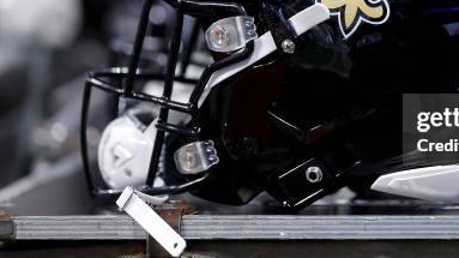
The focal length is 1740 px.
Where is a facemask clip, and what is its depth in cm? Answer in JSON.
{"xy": [230, 34], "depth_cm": 121.1}
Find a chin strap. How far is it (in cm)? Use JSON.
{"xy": [269, 45], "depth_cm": 120.7}
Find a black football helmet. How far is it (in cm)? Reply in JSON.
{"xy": [322, 31], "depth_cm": 121.3}
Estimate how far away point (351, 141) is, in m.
1.225
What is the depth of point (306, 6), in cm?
121.3
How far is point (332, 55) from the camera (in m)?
1.214
